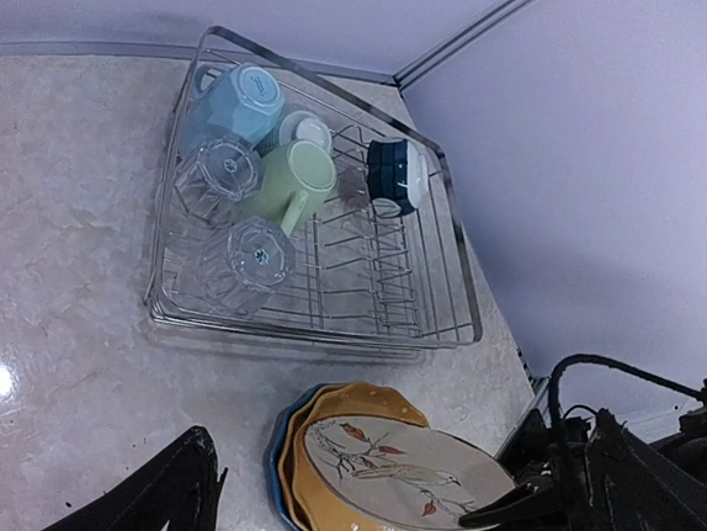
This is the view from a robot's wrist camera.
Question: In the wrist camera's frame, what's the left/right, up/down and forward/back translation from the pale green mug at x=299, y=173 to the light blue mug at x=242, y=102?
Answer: 4.9cm left, then 6.1cm up, then 3.0cm back

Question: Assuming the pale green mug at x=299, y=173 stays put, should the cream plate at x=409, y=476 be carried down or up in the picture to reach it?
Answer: up

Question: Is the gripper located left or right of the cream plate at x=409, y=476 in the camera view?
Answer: left

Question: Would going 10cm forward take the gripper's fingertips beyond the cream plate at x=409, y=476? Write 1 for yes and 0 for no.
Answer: 0

